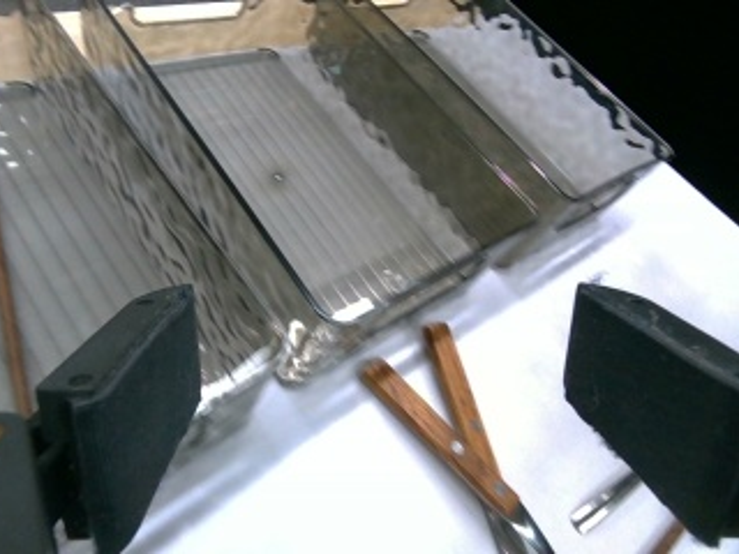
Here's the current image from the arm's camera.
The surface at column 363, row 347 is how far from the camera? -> 0.276 m.
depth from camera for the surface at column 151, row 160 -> 0.211 m.
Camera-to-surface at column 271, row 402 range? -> 0.249 m.
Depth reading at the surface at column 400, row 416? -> 0.261 m.
